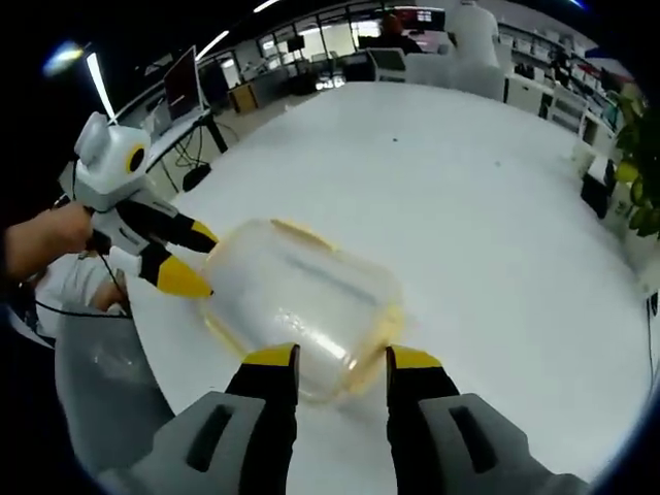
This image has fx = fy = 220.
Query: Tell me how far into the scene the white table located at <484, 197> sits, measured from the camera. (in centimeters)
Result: The depth of the white table located at <484, 197> is 26 centimeters.
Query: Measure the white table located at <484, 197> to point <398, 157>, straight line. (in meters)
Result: distance from the white table located at <484, 197> to point <398, 157> is roughly 0.16 meters
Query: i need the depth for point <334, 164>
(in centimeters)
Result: The estimated depth of point <334, 164> from the camera is 37 centimeters.
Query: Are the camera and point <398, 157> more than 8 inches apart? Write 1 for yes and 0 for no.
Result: 1
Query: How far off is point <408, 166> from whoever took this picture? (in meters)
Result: Point <408, 166> has a depth from the camera of 0.33 meters.
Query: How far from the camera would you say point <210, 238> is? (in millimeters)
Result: The z-distance from the camera to point <210, 238> is 208 millimeters.
